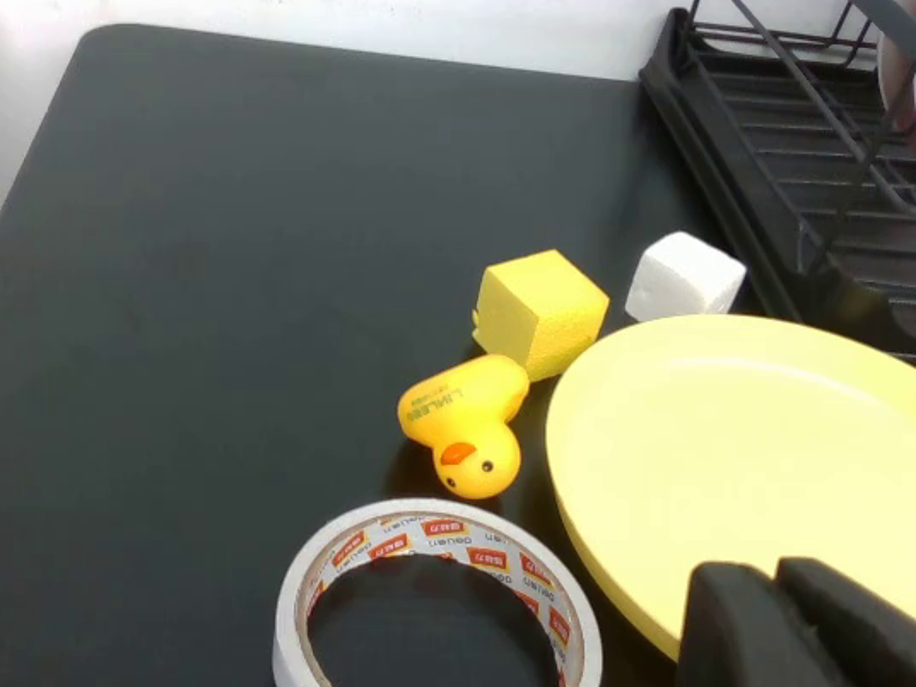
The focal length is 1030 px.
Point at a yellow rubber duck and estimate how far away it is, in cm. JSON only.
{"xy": [458, 412], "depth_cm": 34.8}
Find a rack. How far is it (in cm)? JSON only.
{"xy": [785, 130], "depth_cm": 59.8}
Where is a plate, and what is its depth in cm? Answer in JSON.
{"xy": [751, 440], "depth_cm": 39.2}
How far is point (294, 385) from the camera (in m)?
0.387
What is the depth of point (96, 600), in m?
0.301
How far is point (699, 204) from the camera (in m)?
0.543
